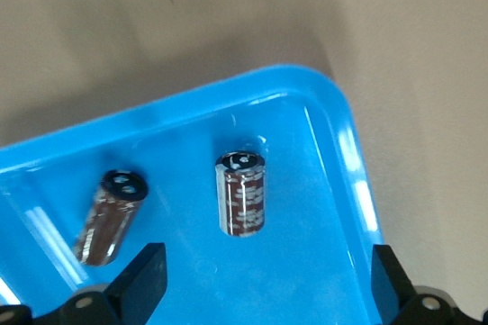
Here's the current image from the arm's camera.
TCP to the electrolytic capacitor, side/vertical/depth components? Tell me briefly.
0.8 in left, 0.8 in up and 1.9 in forward to get there.
